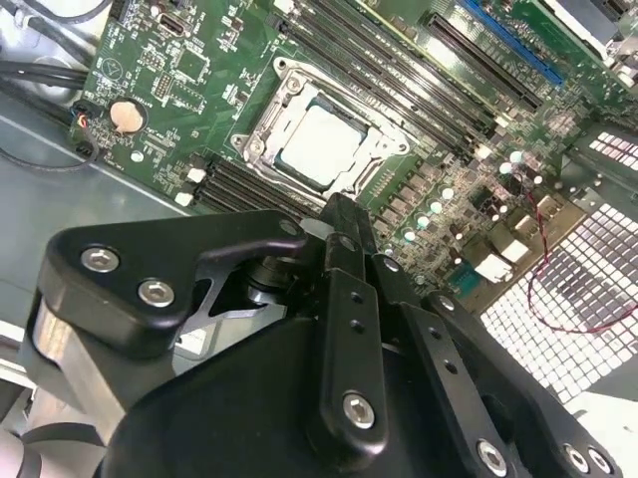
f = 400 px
**Say the depth of point (x=498, y=204).
(a) 12.9 centimetres
(b) 27.9 centimetres**
b

**Say the depth of point (x=276, y=357).
(a) 4.6 centimetres
(b) 1.7 centimetres
(c) 2.8 centimetres
(d) 7.5 centimetres**
d

**Say the depth of point (x=406, y=204).
(a) 62.4 centimetres
(b) 28.8 centimetres
(c) 135.1 centimetres**
b

**Say the depth of point (x=517, y=109).
(a) 15.7 centimetres
(b) 41.5 centimetres
(c) 67.6 centimetres
(d) 25.5 centimetres**
d

